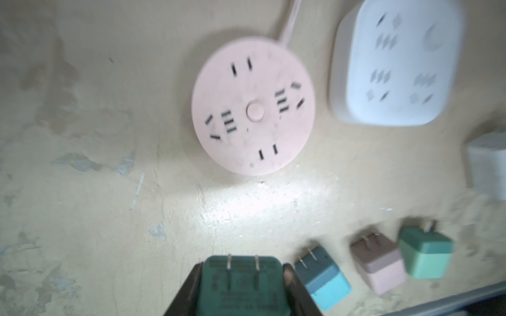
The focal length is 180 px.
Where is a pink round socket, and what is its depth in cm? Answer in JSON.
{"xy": [253, 95], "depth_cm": 13.9}
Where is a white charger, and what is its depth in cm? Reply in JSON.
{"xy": [399, 38], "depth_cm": 14.2}
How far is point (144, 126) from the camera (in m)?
0.16
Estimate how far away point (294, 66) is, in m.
0.14
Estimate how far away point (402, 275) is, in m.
0.19
